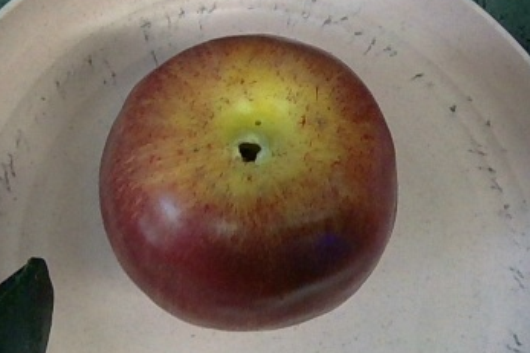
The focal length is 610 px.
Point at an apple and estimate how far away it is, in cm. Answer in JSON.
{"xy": [248, 181], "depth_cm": 12.9}
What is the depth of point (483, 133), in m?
0.224
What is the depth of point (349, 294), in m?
0.144
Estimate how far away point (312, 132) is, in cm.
13.4
